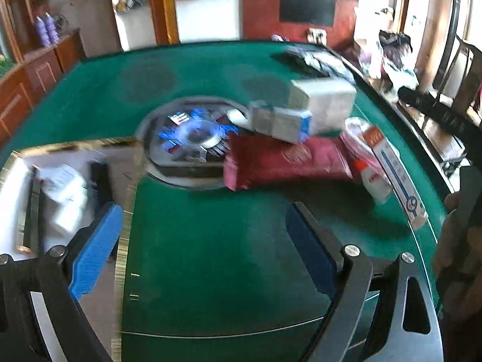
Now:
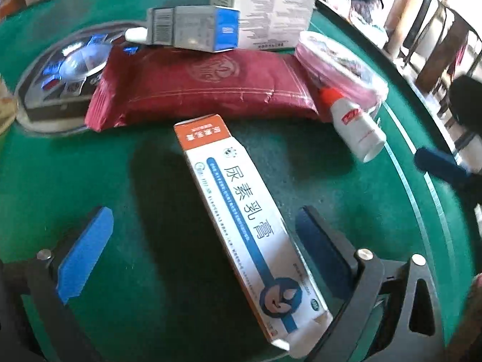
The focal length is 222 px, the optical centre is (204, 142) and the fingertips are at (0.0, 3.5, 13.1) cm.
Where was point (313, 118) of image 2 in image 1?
[351, 182]
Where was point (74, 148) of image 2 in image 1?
[210, 199]
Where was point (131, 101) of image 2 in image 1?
[250, 173]
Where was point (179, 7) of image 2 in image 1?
[275, 108]
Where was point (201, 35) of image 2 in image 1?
[290, 132]
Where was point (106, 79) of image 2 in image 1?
[230, 156]
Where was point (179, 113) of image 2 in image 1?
[279, 181]
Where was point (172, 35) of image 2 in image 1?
[270, 128]
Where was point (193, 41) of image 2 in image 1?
[285, 135]
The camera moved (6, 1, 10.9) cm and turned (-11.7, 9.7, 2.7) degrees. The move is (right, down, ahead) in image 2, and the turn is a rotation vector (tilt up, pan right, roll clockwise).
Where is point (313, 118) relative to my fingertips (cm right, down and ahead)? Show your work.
Match in image 1: (351, 182)
Lens distortion: too large to triangulate
Estimated depth: about 15.0 cm
Right of the camera: about 8.1 cm
Down from the camera: about -1.7 cm
Offset = (right, down, depth) - fingertips = (8.1, -1.7, 15.0) - (0.0, 3.5, 13.1) = (8.1, -5.2, 1.9) cm
Would closing now pinch that exact spot? no
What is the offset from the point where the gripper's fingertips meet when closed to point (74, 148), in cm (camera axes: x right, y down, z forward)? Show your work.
Match in image 1: (210, 199)
Lens distortion: too large to triangulate
Estimated depth: about 13.7 cm
Right of the camera: about -9.2 cm
Down from the camera: about 0.5 cm
Offset = (right, down, depth) - fingertips = (-9.2, 0.5, 13.7) - (0.0, 3.5, 13.1) = (-9.2, -3.0, 0.6) cm
Would closing now pinch that exact spot? no
